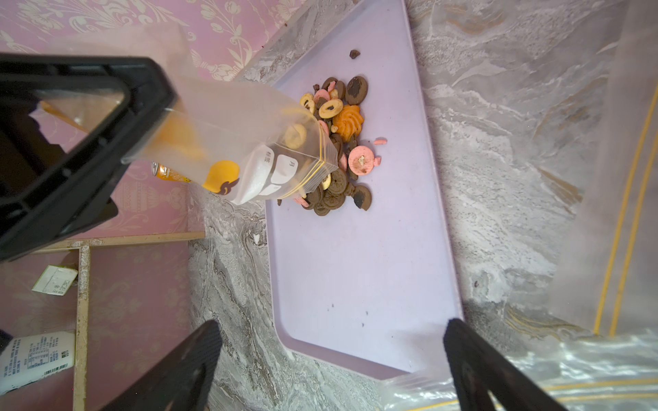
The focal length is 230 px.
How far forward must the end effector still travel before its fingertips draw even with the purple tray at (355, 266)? I'd say 0.148 metres.
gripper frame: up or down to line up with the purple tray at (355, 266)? The gripper should go down.
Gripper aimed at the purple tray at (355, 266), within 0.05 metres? No.
